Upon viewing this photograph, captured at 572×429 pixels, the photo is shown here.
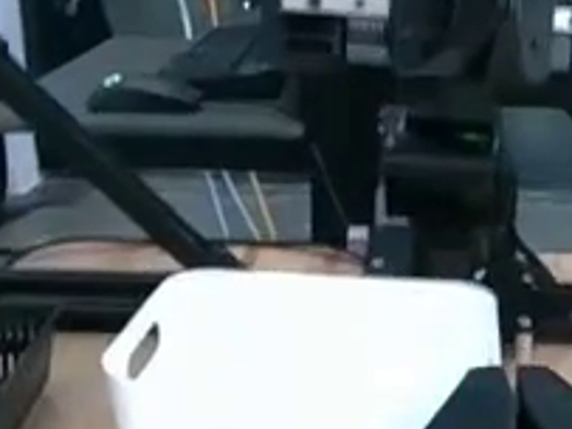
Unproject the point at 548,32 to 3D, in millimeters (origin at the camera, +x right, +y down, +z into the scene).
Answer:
(115, -80, 391)

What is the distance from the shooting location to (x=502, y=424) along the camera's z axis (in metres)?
0.084

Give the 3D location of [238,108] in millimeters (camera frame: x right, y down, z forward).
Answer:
(-51, -126, 1123)

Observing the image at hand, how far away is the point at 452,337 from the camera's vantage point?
1.773 feet

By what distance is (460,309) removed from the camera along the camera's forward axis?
0.533 meters

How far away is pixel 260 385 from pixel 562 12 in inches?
11.23

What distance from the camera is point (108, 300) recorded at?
2.333 ft

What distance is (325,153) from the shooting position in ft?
3.353

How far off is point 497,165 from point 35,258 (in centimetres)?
42.2

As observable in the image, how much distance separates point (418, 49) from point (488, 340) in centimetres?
17.5

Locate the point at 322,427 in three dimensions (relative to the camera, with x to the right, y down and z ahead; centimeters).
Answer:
(1.9, 10.2, 43.7)

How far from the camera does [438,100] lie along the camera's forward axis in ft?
1.887

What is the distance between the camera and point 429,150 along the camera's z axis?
59.9 cm

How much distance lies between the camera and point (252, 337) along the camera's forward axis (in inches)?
22.21

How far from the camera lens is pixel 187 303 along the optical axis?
55.7 cm
